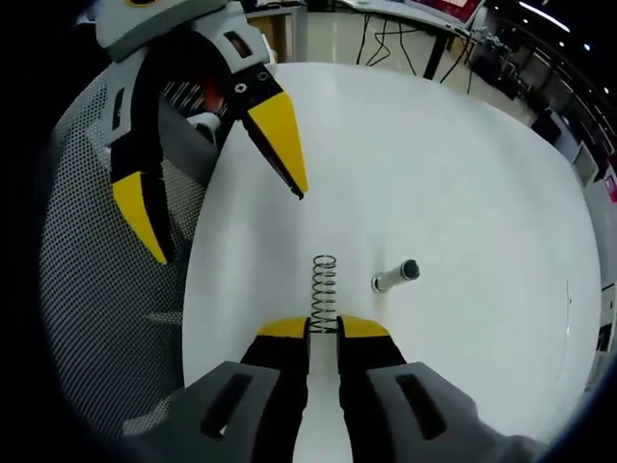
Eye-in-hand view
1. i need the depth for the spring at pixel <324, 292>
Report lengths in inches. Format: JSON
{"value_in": 5.9}
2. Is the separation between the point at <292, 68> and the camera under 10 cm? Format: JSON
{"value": false}
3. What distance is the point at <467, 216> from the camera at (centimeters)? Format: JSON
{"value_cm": 18.0}
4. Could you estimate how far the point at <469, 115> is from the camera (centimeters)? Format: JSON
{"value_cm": 26.8}
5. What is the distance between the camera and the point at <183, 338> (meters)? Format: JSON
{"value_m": 0.135}
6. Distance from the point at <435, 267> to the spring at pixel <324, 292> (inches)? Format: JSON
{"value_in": 4.0}
